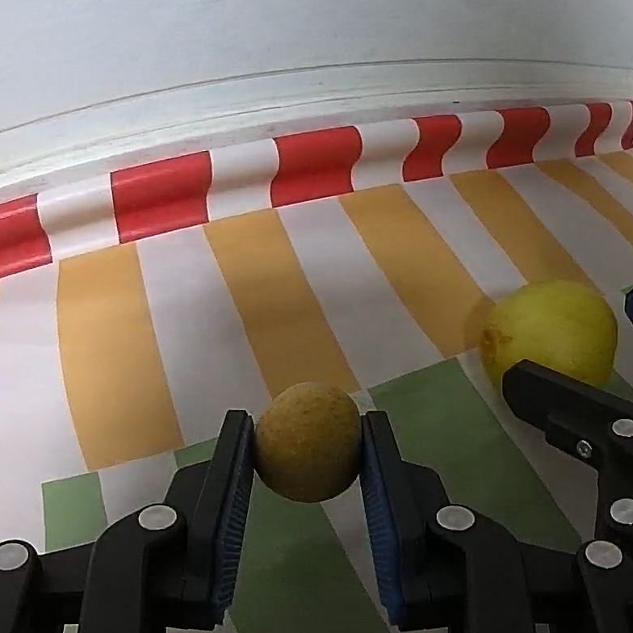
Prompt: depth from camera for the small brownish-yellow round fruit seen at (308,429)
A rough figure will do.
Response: The small brownish-yellow round fruit seen at (308,429) sits about 11 cm away.

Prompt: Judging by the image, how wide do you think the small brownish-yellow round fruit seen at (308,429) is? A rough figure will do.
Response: I'd put it at 2 cm.

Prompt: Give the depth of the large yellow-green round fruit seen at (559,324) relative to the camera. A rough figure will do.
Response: The camera is 14 cm from the large yellow-green round fruit seen at (559,324).

